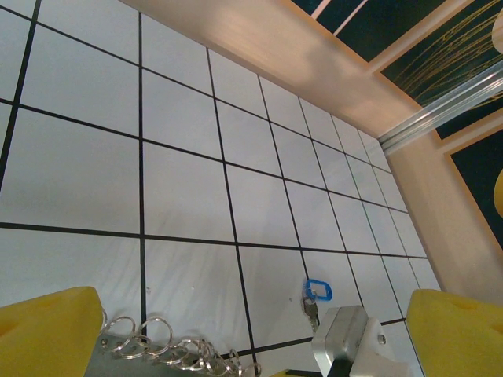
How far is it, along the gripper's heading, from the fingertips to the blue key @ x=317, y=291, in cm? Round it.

21

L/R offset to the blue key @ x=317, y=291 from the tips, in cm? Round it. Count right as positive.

8

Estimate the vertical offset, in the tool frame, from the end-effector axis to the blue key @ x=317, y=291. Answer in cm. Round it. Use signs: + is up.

-20

